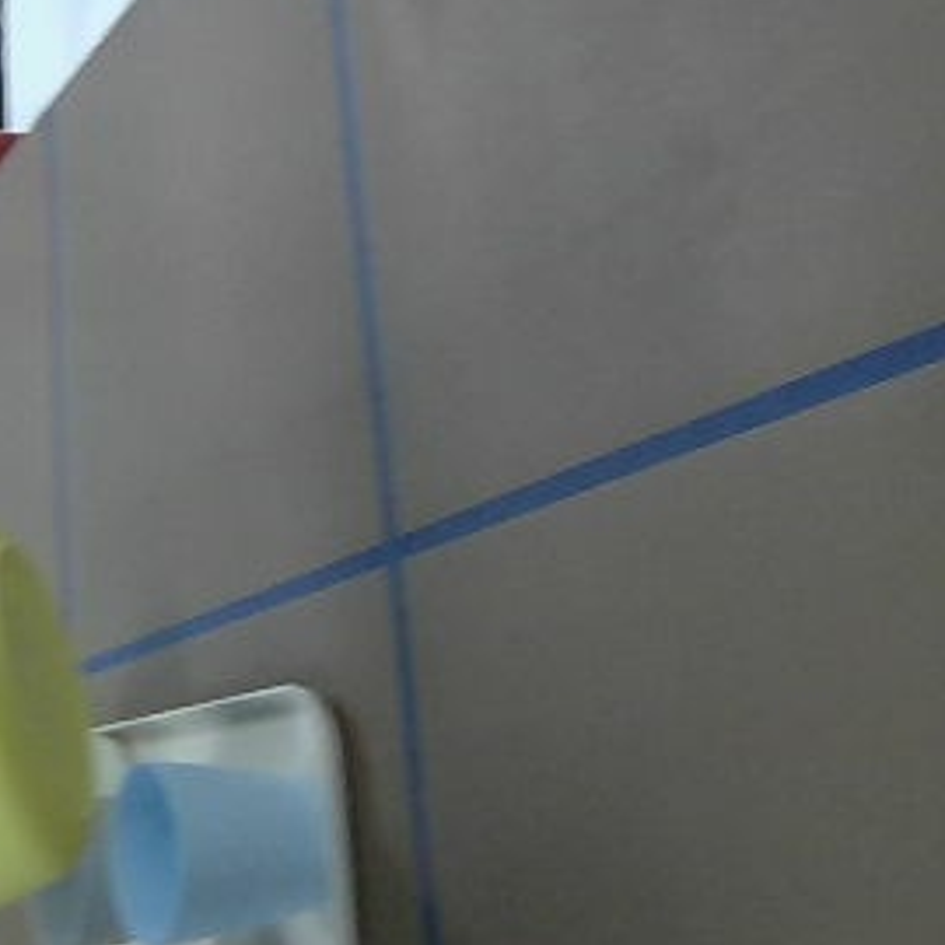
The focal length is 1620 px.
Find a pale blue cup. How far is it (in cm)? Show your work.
Pixel: (218, 848)
Edge pixels: (112, 862), (325, 822)
Apparent size = √((325 − 112)² + (862 − 822)²) = 217 px
Physical size ≈ 9.7 cm
Depth = focal length × physical size / apparent size = 1620 × 9.7 / 217 = 72.4 cm
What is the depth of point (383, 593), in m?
0.693
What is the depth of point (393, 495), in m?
0.692
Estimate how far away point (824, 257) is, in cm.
48.6
